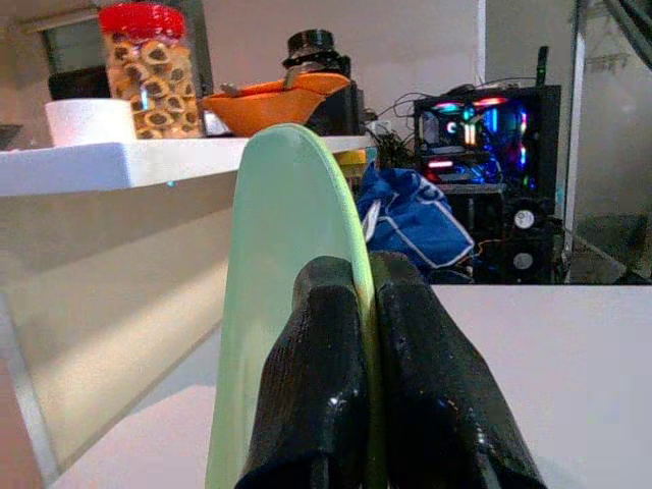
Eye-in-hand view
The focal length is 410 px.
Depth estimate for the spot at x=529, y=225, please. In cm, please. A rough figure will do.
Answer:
105 centimeters
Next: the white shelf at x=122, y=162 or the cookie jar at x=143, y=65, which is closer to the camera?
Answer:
The white shelf
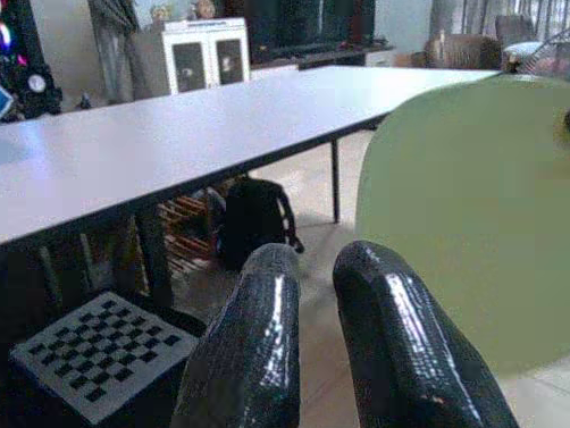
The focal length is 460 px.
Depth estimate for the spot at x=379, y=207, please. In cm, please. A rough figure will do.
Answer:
31 centimeters
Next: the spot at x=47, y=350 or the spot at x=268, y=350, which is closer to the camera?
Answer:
The spot at x=268, y=350
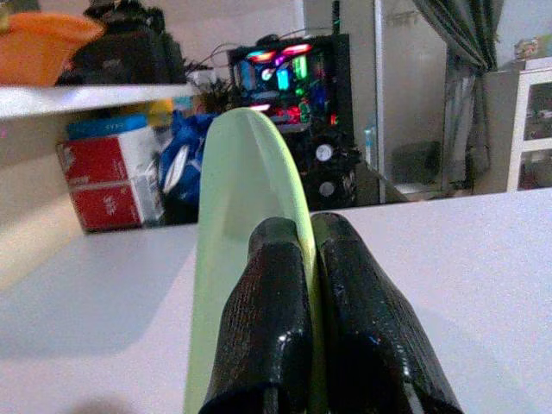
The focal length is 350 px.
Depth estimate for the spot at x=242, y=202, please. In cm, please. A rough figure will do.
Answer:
18 centimeters
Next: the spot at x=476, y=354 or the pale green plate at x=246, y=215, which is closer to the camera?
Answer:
The pale green plate at x=246, y=215
